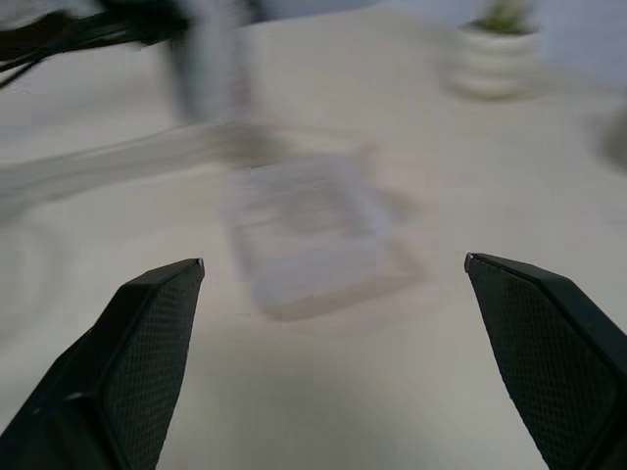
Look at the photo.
Who's farther from the camera here, the surface at <282, 237> or the surface at <338, 322>?
=> The surface at <282, 237>
Who's farther from the camera here, the surface at <563, 401> or the surface at <361, 310>?
=> The surface at <361, 310>
Who's farther from the camera here, the surface at <509, 355> or the surface at <258, 310>?
=> The surface at <258, 310>
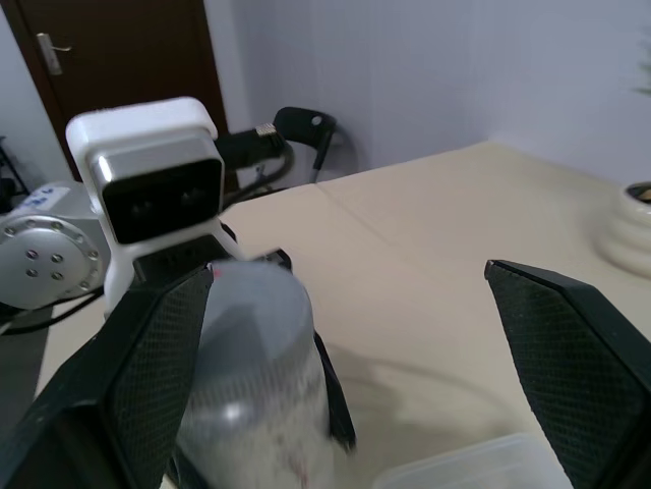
Who's farther from the camera here, the surface at <272, 130> or the surface at <623, 201>?
=> The surface at <623, 201>
Who's farther from the camera here, the surface at <616, 352> or the surface at <518, 271>?
=> The surface at <518, 271>
Who's farther from the camera here, the surface at <66, 184> or the surface at <270, 373>?
=> The surface at <66, 184>
